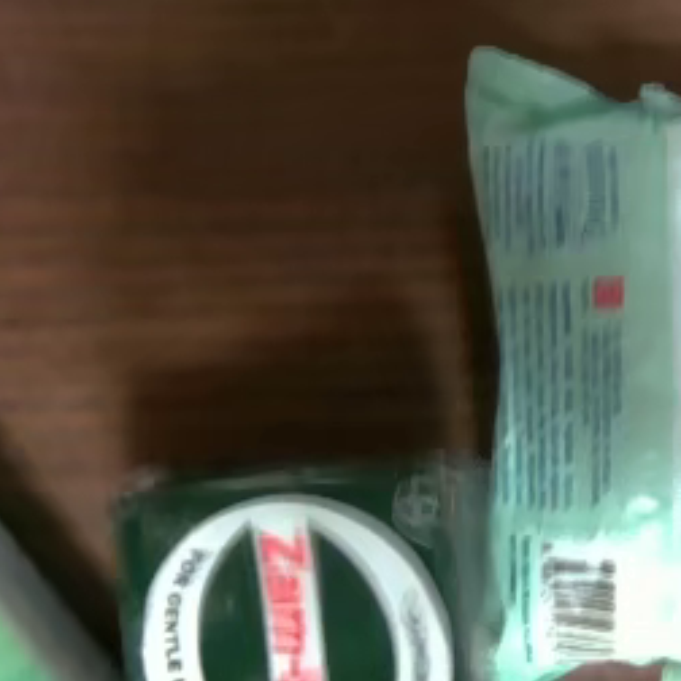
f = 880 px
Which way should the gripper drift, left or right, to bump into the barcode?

right

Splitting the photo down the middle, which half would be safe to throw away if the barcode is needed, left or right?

left

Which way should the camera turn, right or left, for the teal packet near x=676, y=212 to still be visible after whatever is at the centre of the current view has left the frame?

right

